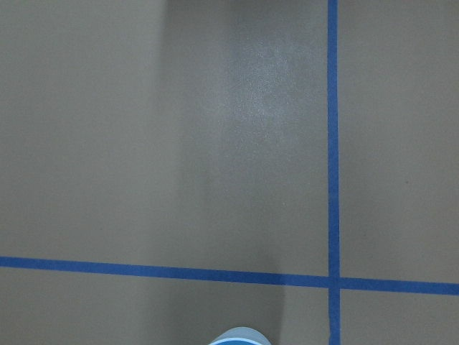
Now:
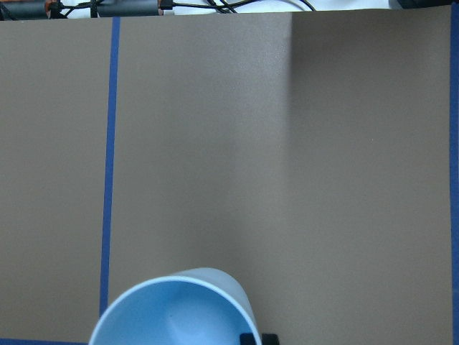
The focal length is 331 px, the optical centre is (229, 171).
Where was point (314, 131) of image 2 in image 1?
[187, 30]
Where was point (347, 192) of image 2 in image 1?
[217, 89]
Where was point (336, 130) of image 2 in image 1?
[210, 28]
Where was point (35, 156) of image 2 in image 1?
out of view
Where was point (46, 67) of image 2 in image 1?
out of view
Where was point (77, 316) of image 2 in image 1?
out of view
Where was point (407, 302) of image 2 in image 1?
[277, 207]
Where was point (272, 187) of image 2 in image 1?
[139, 85]
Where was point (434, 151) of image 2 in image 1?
[310, 47]
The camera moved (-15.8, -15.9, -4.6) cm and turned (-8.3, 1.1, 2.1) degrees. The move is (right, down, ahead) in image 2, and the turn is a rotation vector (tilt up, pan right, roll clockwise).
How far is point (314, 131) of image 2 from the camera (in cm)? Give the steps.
Match in image 1: (187, 30)
Lens distortion: small
Corrected for the turn = (187, 30) rotated by (8.3, -1.1, -2.1) degrees = (171, -29)
Shift in y = -29 - 131 = -160 px
Pixels from centre = -29 - 171 = -200 px
Depth = (focal length * move down - pixels from centre * move ahead) / shift = (331 * (-15.9) - (-200) * (-4.6)) / (-160) = (-5262.9 - 920) / (-160) = -6182.9 / (-160) = 38.6 cm
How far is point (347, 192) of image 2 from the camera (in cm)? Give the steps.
Match in image 1: (217, 89)
Lens distortion: small
Corrected for the turn = (217, 89) rotated by (8.3, -1.1, -2.1) degrees = (206, 36)
Shift in y = 36 - 192 = -156 px
Pixels from centre = 36 - 171 = -135 px
Depth = (focal length * move down - pixels from centre * move ahead) / shift = (331 * (-15.9) - (-135) * (-4.6)) / (-156) = (-5262.9 - 621) / (-156) = -5883.9 / (-156) = 37.7 cm
